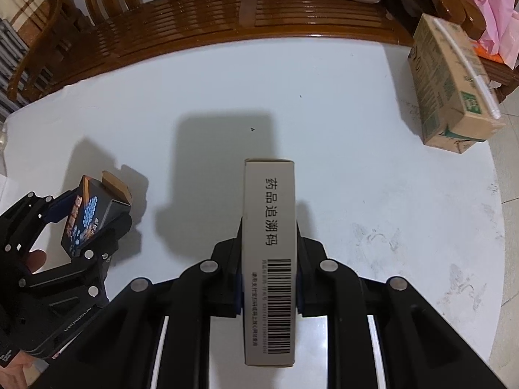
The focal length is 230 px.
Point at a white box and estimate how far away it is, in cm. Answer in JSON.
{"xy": [269, 245], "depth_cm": 7.4}
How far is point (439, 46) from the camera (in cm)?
14.1
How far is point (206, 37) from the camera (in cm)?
59.1
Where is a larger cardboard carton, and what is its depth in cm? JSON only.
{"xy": [451, 88], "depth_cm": 13.4}
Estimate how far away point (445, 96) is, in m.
0.145
